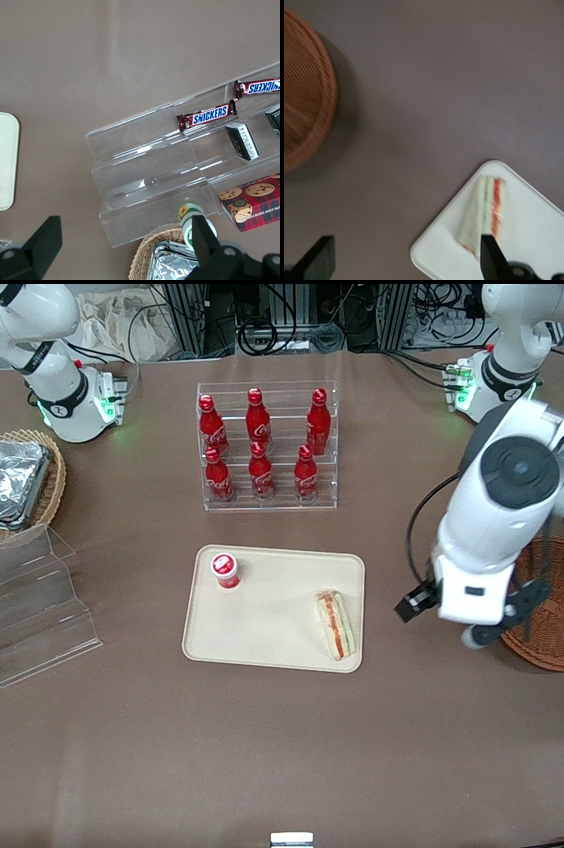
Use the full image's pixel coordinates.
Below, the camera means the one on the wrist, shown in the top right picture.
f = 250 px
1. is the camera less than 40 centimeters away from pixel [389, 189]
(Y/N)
N
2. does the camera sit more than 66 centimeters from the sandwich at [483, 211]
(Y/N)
N
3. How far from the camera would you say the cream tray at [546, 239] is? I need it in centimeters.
47.2
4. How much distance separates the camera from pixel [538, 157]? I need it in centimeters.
45.8
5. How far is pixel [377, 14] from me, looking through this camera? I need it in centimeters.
45.5
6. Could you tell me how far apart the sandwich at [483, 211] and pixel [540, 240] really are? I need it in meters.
0.126
